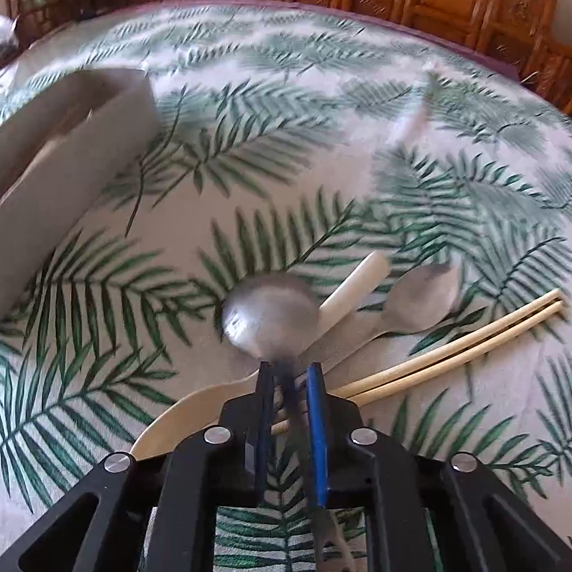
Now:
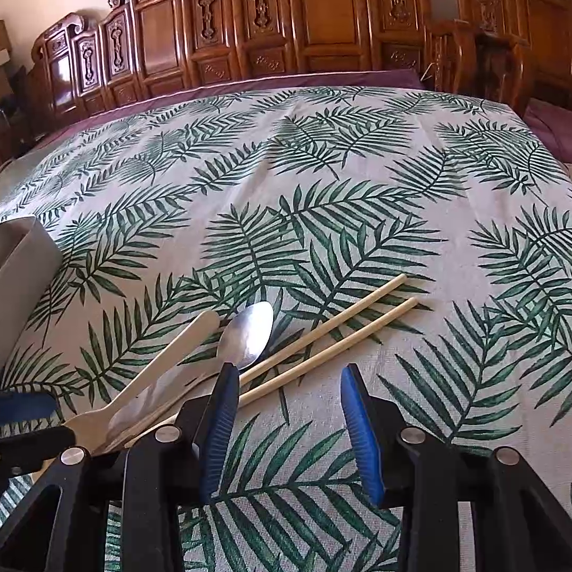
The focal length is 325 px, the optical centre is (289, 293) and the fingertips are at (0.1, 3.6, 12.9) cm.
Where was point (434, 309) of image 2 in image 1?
[571, 325]
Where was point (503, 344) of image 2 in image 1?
out of view
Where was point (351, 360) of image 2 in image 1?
[522, 351]
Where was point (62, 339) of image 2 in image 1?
[163, 231]
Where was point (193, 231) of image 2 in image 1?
[356, 153]
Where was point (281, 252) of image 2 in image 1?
[459, 216]
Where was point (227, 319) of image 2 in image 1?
[405, 271]
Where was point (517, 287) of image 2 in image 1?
out of view
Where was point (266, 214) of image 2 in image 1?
[437, 167]
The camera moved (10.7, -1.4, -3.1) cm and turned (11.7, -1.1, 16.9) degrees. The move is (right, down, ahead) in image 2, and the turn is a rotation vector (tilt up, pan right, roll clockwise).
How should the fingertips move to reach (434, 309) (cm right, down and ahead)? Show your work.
Same point in image 1: (571, 325)
Lens distortion: too large to triangulate
Estimated depth ≈ 18.0 cm
Right of the camera ≈ 8.7 cm
Down from the camera ≈ 1.0 cm
From the fingertips = (right, down, depth) - fingertips = (8.7, 1.0, 18.0) - (0.1, 3.6, 12.9) = (8.6, -2.6, 5.1) cm
If I closed now, would that point be between the fingertips? no
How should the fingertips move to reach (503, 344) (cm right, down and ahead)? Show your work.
Same point in image 1: out of view, so can't triangulate
Estimated depth ≈ 15.8 cm
Right of the camera ≈ 12.5 cm
Down from the camera ≈ 3.0 cm
From the fingertips = (right, down, depth) - fingertips = (12.5, 3.0, 15.8) - (0.1, 3.6, 12.9) = (12.4, -0.6, 2.9) cm
If I closed now, would that point be between the fingertips? no
